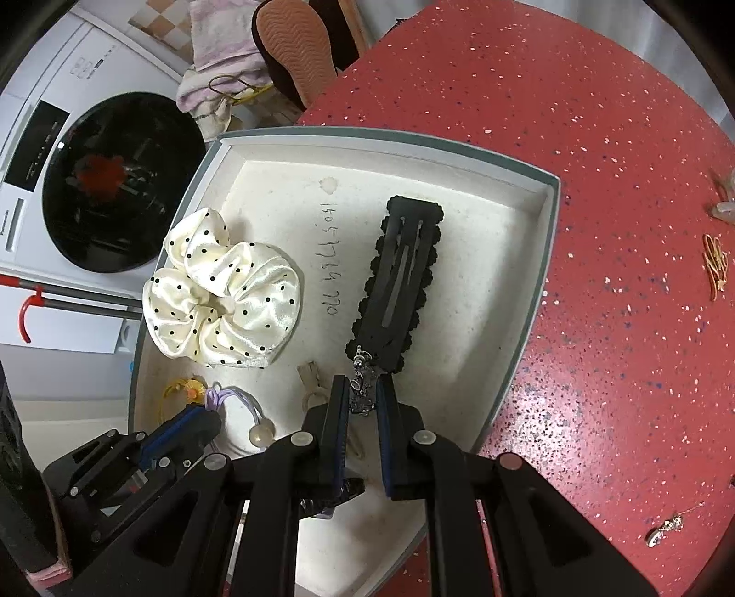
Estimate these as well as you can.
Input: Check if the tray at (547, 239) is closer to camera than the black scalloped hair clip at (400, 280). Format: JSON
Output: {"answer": true}
